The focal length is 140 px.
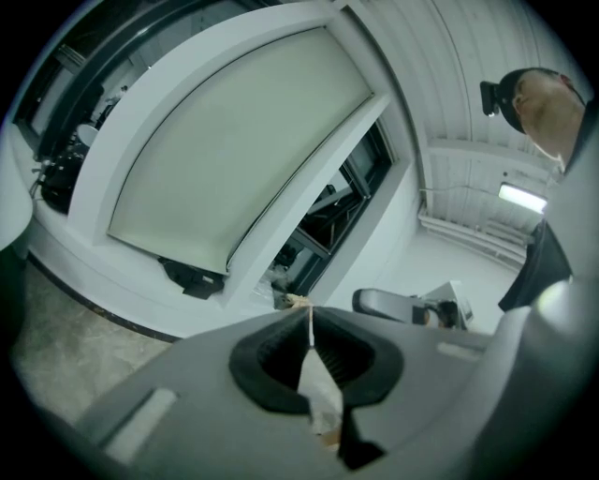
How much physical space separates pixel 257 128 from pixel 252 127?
32 mm

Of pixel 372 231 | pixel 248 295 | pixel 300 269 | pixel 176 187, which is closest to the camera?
pixel 176 187

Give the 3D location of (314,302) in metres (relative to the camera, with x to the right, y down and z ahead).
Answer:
(0.095, 0.599, 1.270)

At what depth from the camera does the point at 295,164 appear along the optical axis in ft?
2.750

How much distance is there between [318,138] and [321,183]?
0.385 meters

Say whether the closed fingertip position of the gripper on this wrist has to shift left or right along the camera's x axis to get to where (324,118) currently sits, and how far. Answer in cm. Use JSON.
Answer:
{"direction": "right", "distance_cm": 13.2}

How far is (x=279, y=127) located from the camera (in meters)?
0.684

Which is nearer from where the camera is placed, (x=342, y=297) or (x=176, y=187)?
(x=176, y=187)

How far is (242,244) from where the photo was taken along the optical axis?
0.900 meters

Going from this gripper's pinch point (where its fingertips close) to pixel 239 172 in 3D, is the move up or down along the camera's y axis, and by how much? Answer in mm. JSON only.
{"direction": "up", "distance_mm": 413}

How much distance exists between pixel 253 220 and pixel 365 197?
1169mm

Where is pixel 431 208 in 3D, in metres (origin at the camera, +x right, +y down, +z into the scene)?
(2.011, -0.482, 1.747)

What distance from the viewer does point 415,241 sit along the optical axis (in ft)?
7.055

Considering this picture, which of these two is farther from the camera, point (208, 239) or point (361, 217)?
point (361, 217)

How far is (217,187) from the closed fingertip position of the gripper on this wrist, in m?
0.773

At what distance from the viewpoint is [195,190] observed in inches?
22.86

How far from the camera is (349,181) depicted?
127.1cm

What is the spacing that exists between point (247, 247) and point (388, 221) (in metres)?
1.374

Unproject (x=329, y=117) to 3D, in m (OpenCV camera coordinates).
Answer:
(0.183, -0.862, 0.811)

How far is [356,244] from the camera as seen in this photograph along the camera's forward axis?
1293mm

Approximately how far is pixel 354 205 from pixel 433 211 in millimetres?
1596

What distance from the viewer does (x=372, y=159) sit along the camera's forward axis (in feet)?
5.036

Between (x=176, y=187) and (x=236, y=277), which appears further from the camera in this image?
(x=236, y=277)

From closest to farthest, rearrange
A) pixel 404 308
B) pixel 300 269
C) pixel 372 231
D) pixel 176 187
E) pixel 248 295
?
1. pixel 404 308
2. pixel 176 187
3. pixel 248 295
4. pixel 372 231
5. pixel 300 269

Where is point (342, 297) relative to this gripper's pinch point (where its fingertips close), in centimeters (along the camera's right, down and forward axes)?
(37.1, 52.9, 121.0)

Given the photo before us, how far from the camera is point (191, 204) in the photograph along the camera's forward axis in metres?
0.595

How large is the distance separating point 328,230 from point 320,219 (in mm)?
200
